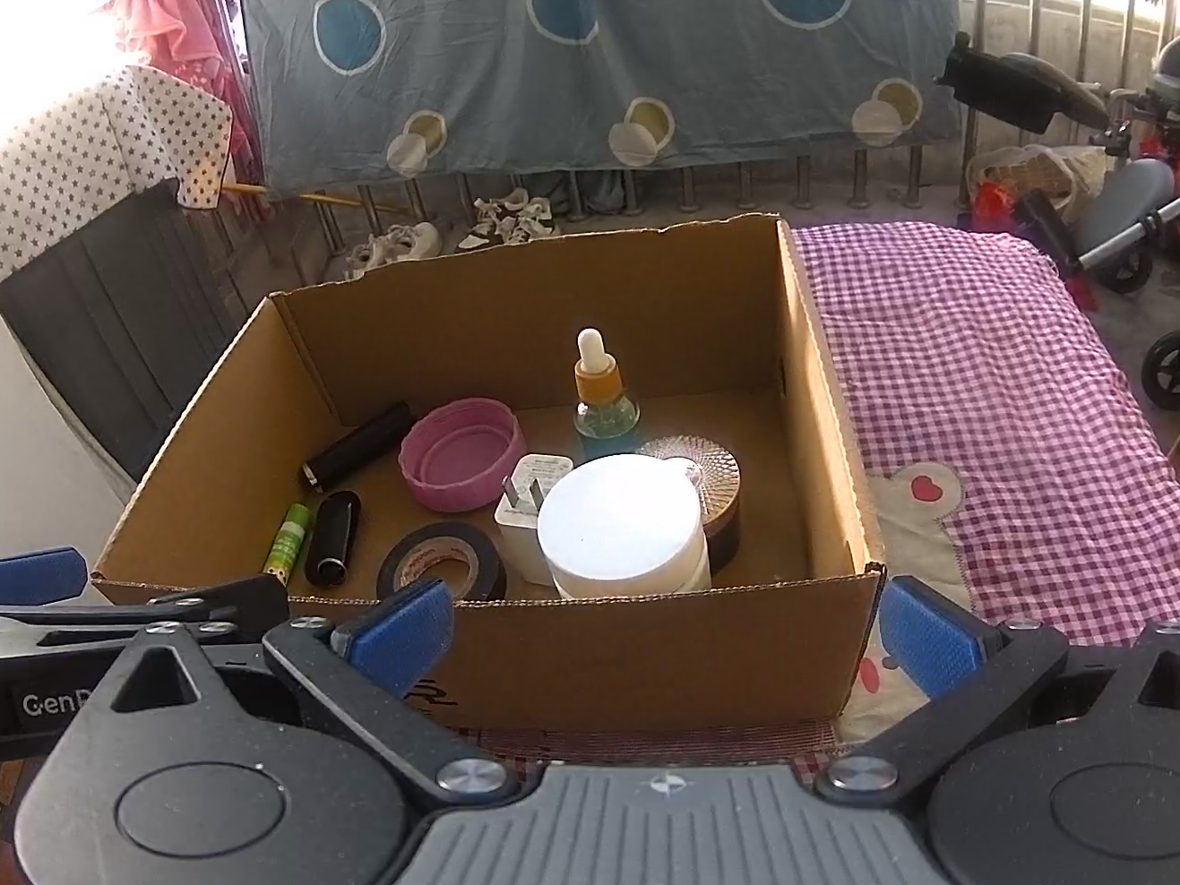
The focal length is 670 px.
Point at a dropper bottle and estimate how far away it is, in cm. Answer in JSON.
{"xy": [607, 416], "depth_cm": 30.2}
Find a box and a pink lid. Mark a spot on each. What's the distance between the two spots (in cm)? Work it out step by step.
Box: at (706, 314), depth: about 34.8 cm
Pink lid: at (457, 456), depth: about 36.5 cm
Difference across the image: about 15.8 cm
Depth difference = 36.5 - 34.8 = 1.7 cm
Straight-line distance = sqrt(difference across the image^2 + depth difference^2) = sqrt(15.8^2 + 1.7^2) = 15.9 cm
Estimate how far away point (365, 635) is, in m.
0.088
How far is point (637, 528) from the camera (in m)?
0.192
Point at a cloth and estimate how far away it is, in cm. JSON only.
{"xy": [128, 133], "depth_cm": 76.1}
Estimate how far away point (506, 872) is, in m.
0.043
